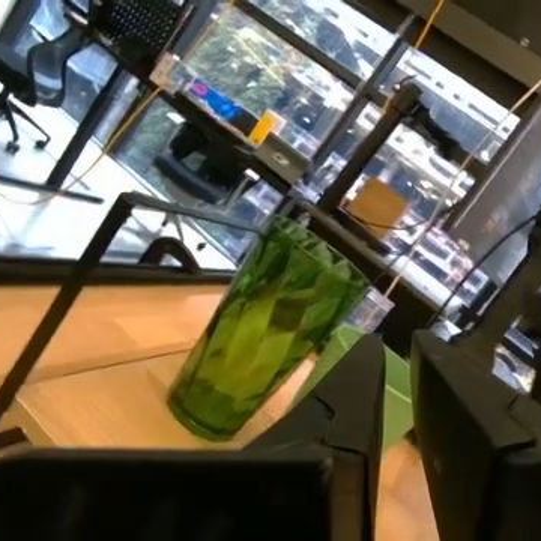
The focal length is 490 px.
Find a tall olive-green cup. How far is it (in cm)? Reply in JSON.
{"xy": [265, 325], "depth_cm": 34.0}
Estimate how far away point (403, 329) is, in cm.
126.6
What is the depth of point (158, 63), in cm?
221.4
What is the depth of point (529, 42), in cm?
320.3
